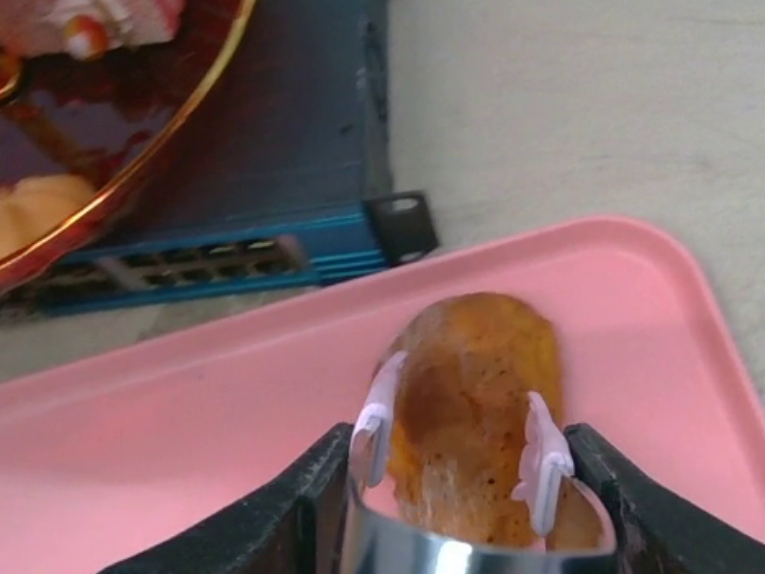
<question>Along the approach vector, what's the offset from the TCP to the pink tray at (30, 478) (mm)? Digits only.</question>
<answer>41</answer>
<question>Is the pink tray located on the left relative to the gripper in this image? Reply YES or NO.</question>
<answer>YES.</answer>
